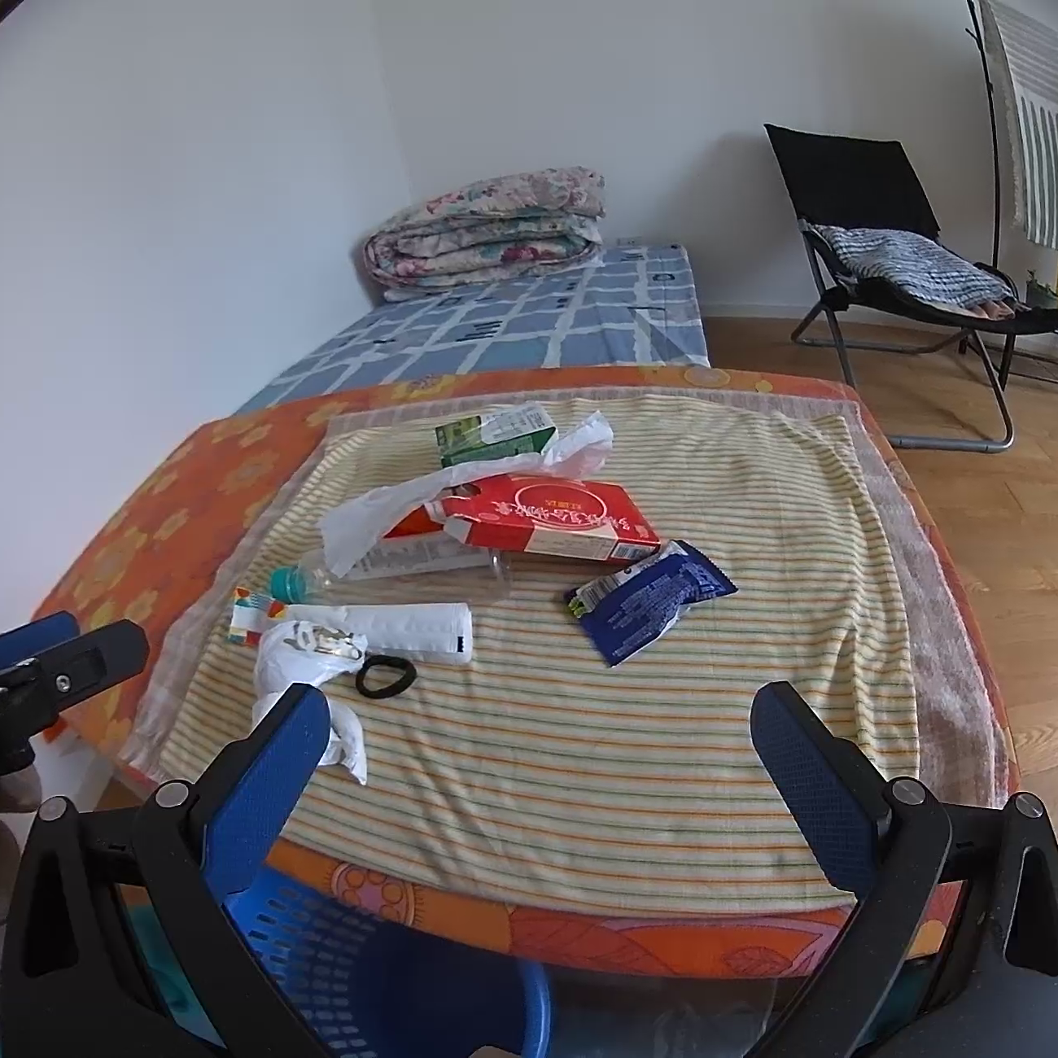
Prompt: In a per-half count of items, which half's total, right or left, does the crumpled bag at (x=308, y=660) not add to?
Response: right

Prompt: To tow the crumpled bag at (x=308, y=660) toward the nearer side edge of the picture, do you pull it right?
Response: no

